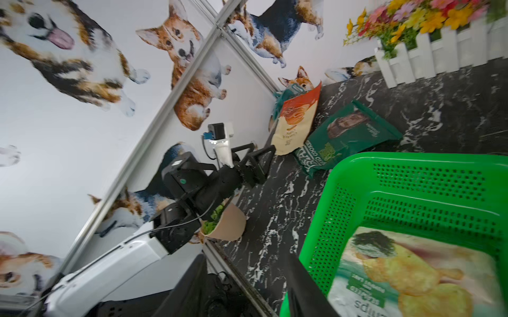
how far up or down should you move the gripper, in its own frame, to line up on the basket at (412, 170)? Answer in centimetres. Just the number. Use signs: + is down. 6.7
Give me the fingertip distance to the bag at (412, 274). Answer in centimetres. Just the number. 31.1
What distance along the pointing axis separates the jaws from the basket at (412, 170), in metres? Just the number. 0.214
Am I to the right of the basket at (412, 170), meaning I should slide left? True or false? False
